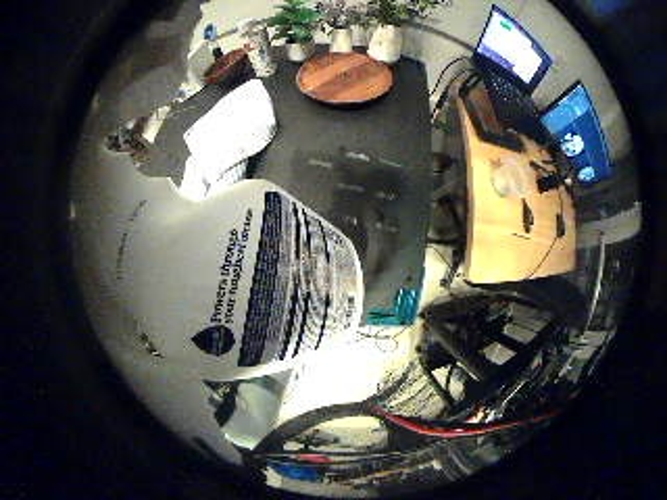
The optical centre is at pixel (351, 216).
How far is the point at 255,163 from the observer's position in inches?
12.74

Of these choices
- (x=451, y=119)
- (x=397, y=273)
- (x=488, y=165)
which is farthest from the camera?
(x=451, y=119)

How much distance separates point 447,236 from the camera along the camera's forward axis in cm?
122.2

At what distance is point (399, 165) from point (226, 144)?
410 millimetres

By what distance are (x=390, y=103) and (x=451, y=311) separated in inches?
56.55

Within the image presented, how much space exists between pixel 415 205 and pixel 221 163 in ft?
1.38

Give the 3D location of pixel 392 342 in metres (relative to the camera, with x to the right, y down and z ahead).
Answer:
(0.316, 1.111, 1.049)

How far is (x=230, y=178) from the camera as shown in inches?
9.95

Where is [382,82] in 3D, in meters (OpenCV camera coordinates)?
(0.074, -0.350, 0.348)

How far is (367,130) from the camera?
35.6 cm

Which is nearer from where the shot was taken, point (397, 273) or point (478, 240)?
point (397, 273)

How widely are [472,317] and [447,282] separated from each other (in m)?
0.36

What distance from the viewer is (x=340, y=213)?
31.8 centimetres

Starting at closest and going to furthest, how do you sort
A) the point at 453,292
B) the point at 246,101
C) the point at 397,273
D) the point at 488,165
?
the point at 397,273 < the point at 246,101 < the point at 488,165 < the point at 453,292

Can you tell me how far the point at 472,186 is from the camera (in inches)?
14.70

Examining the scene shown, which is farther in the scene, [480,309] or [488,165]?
[480,309]

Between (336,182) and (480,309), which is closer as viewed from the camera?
(336,182)

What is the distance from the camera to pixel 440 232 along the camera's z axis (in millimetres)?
1237

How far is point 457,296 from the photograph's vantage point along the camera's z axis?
3.792ft

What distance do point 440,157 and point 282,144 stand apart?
1.18 meters

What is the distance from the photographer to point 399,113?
37.3 cm

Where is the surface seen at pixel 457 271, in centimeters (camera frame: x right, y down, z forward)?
(88.8, 53.2, 115.9)

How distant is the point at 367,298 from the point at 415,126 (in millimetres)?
433
